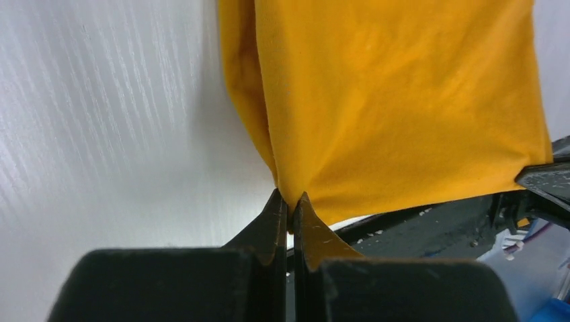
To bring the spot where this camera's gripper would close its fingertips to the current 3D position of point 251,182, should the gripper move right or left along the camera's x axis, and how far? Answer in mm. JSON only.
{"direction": "left", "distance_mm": 24}

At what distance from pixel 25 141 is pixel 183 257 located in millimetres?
130

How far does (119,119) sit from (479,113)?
0.726ft

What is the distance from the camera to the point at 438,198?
7.56 inches

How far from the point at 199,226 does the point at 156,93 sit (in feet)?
0.26

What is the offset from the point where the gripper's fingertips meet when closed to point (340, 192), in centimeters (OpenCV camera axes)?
(2.9, -0.1, 1.6)

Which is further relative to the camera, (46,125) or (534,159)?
(534,159)

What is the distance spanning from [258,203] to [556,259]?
66.6 cm

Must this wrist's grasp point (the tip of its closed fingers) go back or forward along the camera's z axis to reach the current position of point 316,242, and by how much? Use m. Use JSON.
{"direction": "back", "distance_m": 0.068}

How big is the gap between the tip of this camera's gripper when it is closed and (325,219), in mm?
28

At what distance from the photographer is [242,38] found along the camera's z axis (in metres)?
0.14

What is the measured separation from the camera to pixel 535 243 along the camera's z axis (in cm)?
46.0

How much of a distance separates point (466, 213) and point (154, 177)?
0.32 m

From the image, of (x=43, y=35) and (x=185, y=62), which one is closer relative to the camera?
(x=43, y=35)

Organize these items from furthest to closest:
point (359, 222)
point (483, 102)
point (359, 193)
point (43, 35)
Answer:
1. point (359, 222)
2. point (483, 102)
3. point (359, 193)
4. point (43, 35)

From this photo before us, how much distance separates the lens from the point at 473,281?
3.1 centimetres

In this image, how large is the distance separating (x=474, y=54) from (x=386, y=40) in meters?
0.07

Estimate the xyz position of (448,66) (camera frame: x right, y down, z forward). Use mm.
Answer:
(106, -63, 192)

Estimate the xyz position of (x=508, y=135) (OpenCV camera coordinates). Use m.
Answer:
(0.153, -0.018, 0.201)

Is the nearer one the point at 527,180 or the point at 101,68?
the point at 101,68

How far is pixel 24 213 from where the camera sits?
12.6 cm

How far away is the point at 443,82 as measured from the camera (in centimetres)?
19.2

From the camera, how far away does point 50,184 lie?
0.417 ft

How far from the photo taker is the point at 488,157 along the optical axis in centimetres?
19.8

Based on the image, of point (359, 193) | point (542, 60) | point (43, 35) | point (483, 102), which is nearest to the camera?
point (43, 35)

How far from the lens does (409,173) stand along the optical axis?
0.602 feet

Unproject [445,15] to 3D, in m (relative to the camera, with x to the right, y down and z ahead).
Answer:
(0.099, -0.093, 0.183)
